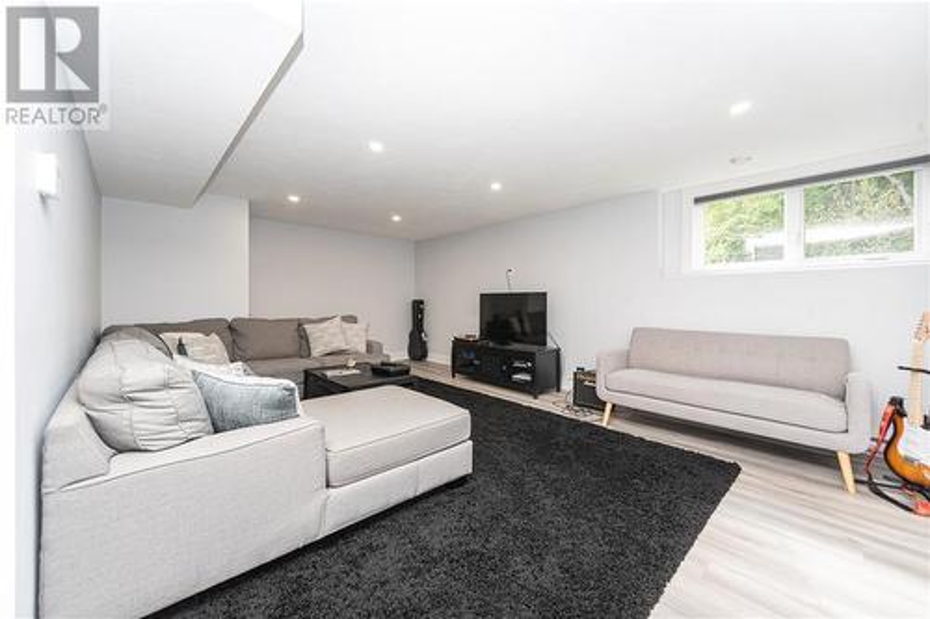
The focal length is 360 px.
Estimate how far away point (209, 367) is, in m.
1.754
